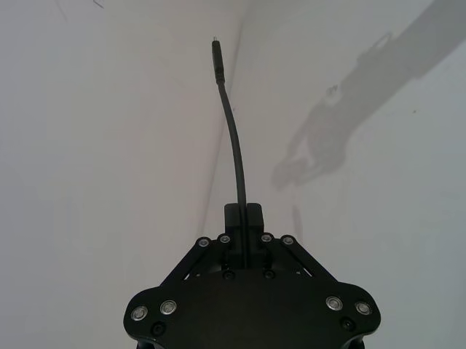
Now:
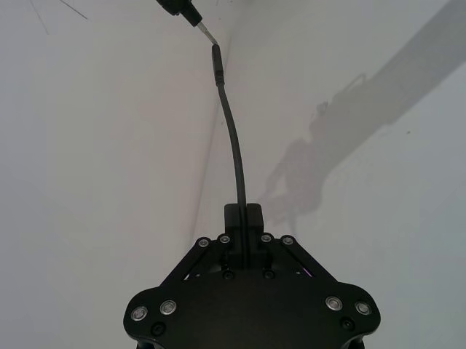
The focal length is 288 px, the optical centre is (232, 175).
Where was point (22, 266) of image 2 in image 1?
[48, 239]
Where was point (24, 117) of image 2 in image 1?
[45, 100]
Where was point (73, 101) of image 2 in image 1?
[90, 85]
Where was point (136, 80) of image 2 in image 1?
[149, 65]
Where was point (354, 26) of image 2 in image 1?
[366, 10]
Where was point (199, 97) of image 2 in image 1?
[210, 82]
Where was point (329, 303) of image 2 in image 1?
on the gripper
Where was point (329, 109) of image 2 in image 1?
[338, 92]
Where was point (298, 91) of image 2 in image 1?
[308, 75]
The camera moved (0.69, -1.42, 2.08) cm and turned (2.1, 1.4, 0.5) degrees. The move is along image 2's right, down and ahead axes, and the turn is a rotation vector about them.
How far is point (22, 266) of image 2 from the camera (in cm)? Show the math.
In image 1: (48, 239)
Lens distortion: small
With the camera's turn undone = (48, 239) rotated by (-2.1, -1.4, -0.5) degrees = (37, 253)
Disparity in x = 37 − 22 = 15 px
Pixels from centre = 37 − 232 = -195 px
Depth = (focal length × move right − pixels from centre × move ahead) / disparity = (288 × 0.69 − (-195) × 2.08) / 15 = (198.72 − (-405.6)) / 15 = 604.32 / 15 = 40.3 cm
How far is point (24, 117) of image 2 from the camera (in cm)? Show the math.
In image 1: (45, 100)
Lens distortion: small
With the camera's turn undone = (45, 100) rotated by (-2.1, -1.4, -0.5) degrees = (36, 112)
Disparity in x = 36 − 24 = 12 px
Pixels from centre = 36 − 232 = -196 px
Depth = (focal length × move right − pixels from centre × move ahead) / disparity = (288 × 0.69 − (-196) × 2.08) / 12 = (198.72 − (-407.68)) / 12 = 606.4 / 12 = 50.5 cm
